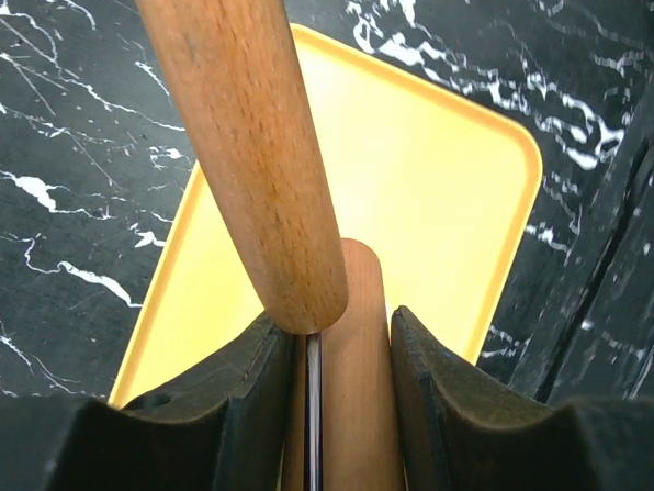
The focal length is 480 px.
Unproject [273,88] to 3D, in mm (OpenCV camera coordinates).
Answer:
(-9, -26, 78)

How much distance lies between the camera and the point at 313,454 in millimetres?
100

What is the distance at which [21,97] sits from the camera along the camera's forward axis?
29.6 centimetres

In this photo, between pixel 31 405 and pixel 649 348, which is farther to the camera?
pixel 649 348

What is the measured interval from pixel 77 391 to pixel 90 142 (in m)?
0.157

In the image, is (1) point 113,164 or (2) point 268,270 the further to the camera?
(1) point 113,164

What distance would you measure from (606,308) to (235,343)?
0.345 meters

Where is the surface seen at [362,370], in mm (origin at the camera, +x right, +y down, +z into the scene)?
(9, 32, 121)

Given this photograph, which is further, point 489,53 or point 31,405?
point 489,53

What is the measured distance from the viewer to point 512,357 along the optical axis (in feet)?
1.126

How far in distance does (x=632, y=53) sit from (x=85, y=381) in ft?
1.483

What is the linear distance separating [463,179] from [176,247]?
0.199m

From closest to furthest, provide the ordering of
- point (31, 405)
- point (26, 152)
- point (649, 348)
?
point (31, 405)
point (26, 152)
point (649, 348)

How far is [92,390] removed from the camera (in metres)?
0.306

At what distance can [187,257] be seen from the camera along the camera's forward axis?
307 mm

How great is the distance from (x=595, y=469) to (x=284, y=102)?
68 millimetres

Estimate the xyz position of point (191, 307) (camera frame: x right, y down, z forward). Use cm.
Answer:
(-8.7, 4.0, 30.9)

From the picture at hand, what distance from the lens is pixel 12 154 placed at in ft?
0.972

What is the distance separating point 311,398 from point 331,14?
283mm

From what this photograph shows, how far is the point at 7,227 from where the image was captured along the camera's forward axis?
297 mm

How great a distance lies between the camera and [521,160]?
33.6 cm

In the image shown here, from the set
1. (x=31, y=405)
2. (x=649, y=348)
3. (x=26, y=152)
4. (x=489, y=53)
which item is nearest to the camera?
(x=31, y=405)

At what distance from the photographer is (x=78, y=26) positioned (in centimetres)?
29.9
